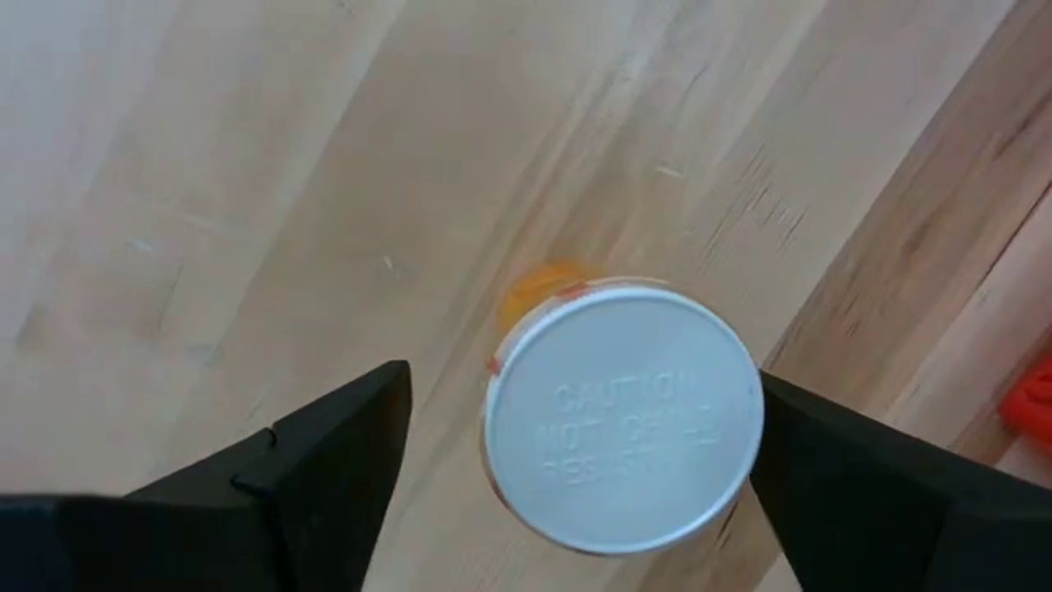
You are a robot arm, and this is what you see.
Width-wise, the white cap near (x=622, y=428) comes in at 4 centimetres.
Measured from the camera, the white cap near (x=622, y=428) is 8 centimetres away.
